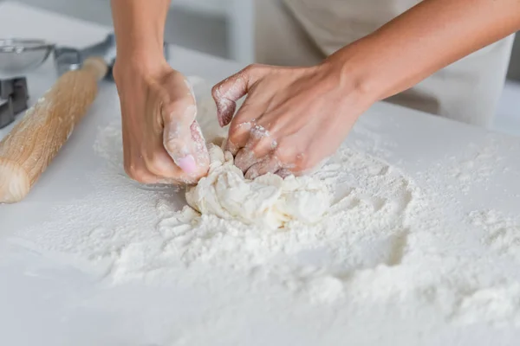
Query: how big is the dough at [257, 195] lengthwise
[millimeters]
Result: 120 mm.
